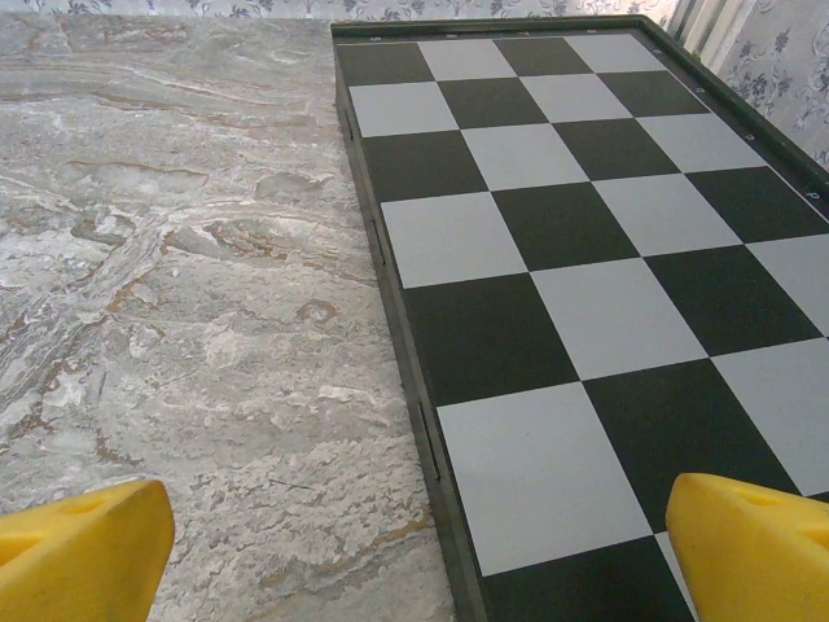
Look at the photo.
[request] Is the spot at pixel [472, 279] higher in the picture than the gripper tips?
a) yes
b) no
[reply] a)
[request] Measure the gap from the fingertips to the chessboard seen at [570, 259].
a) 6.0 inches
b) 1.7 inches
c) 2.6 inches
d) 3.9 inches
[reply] d)
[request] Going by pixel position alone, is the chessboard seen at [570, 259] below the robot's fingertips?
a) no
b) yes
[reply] a)
